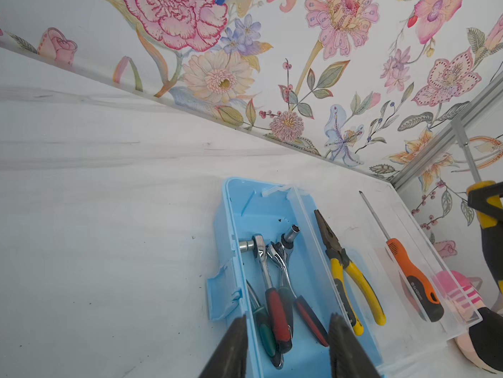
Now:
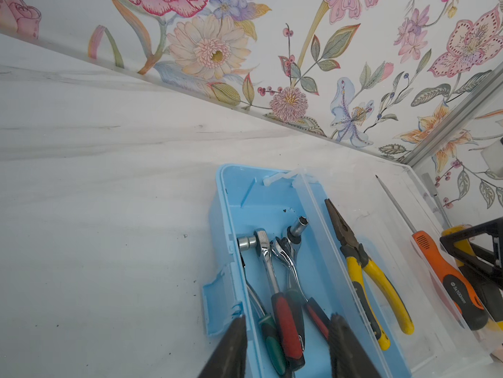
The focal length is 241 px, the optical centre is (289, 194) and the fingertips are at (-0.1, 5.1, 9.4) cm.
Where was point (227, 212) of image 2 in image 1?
[230, 217]
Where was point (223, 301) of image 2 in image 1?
[224, 292]
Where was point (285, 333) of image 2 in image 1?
[276, 322]
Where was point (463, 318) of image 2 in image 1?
[424, 311]
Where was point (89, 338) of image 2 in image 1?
[113, 316]
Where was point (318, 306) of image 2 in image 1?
[306, 302]
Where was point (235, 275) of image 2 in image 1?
[237, 267]
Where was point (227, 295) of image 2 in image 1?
[228, 286]
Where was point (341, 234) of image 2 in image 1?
[327, 239]
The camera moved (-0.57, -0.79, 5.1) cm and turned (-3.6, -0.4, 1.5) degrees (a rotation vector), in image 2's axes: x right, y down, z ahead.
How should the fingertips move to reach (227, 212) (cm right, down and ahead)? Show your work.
Match in image 1: (230, 217)
Lens distortion: small
Without the rotation = (230, 217) rotated by (3.6, 0.4, -1.5) degrees = (232, 203)
Parallax in y = 203 - 212 = -9 px, too small to triangulate
Depth ~ 24.4 cm
Right of the camera = (x - centre x) * depth / focal length = (227 - 289) * 24.4 / 241 = -6.3 cm
Down from the camera = (y - centre y) * depth / focal length = (212 - 194) * 24.4 / 241 = 1.8 cm
From the fingertips = (right, down, depth) - fingertips = (-6.3, 1.8, 24.4) - (-0.1, 5.1, 9.4) = (-6.2, -3.3, 15.0) cm
Between the fingers? no
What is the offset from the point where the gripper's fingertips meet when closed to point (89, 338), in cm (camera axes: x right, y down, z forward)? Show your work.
Match in image 1: (113, 316)
Lens distortion: small
Without the rotation = (113, 316) rotated by (3.6, 0.4, -1.5) degrees = (124, 301)
Parallax in y = 301 - 338 = -37 px
Pixels from centre = 301 - 194 = 107 px
Depth = (focal length * move down - pixels from centre * move ahead) / parallax = (241 * (-0.79) - 107 * 5.1) / (-37) = (-190.39 - 545.7) / (-37) = -736.09 / (-37) = 19.9 cm
Right of the camera ~ -16.6 cm
Down from the camera ~ 11.2 cm
From the fingertips = (right, down, depth) - fingertips = (-16.6, 11.2, 19.9) - (-0.1, 5.1, 9.4) = (-16.5, 6.1, 10.5) cm
Between the fingers? no
